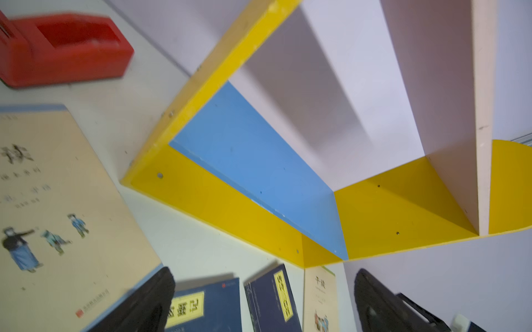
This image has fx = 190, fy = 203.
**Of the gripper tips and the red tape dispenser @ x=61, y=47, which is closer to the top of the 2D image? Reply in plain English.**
The red tape dispenser @ x=61, y=47 is closer to the top edge than the gripper tips.

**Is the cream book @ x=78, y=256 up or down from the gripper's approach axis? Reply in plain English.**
The gripper should go down.

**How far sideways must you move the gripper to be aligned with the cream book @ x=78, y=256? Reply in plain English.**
Looks like 22.1 cm to the left.

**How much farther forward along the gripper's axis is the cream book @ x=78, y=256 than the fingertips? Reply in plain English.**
I'd say 9.2 cm.

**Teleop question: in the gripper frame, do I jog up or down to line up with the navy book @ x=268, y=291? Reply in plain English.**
It's down in the gripper's frame.

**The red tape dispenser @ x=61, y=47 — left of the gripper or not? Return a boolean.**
true

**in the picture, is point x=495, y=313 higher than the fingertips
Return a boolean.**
False.

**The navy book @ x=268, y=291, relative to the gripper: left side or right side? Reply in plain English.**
That's right.

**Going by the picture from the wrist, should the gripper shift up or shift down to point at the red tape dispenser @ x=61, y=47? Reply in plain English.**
Nudge it up.

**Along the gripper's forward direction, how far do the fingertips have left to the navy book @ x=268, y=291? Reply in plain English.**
19.4 cm along the approach axis.

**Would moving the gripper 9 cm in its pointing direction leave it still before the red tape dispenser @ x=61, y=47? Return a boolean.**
true

